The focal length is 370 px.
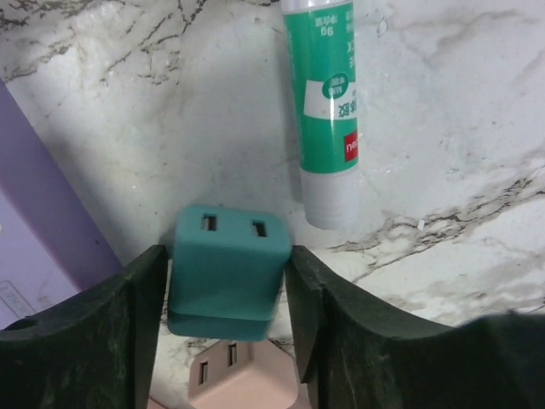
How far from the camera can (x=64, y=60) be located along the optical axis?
0.360 ft

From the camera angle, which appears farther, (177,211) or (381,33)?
(177,211)

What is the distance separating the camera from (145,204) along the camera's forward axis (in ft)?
0.449

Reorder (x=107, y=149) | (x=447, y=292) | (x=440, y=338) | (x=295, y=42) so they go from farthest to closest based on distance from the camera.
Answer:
1. (x=447, y=292)
2. (x=107, y=149)
3. (x=295, y=42)
4. (x=440, y=338)

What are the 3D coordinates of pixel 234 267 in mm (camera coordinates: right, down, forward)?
(-13, 22, 125)

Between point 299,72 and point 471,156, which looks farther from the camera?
point 471,156

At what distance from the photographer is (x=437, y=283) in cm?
17.6

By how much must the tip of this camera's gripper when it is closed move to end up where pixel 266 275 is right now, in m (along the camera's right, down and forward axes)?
(0.016, 0.005, -0.020)

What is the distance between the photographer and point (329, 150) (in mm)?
115

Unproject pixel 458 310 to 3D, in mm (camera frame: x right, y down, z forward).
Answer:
(90, 52, 186)

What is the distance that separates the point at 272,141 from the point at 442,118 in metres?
0.061

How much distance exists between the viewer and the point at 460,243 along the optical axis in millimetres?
165

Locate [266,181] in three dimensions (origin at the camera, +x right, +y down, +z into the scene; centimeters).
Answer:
(-0.3, -0.8, 13.9)

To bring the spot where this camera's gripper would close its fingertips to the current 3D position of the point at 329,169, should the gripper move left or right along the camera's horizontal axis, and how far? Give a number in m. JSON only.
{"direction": "right", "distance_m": 0.036}

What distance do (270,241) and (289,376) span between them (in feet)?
0.245

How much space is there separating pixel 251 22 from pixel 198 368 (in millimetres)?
148

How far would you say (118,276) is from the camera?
0.344 ft

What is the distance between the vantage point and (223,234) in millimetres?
125

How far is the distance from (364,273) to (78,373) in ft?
0.421

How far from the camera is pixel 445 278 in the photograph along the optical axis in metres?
0.175

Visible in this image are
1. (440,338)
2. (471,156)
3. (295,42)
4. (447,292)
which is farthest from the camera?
(447,292)

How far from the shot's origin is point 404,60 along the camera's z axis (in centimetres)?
12.4

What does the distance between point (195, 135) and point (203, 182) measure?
1.8 cm

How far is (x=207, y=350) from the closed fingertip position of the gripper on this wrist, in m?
0.061

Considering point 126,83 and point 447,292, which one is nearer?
point 126,83

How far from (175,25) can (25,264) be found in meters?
0.087

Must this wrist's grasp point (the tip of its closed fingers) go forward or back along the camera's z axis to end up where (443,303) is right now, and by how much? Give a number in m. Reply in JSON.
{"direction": "forward", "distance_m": 0.035}
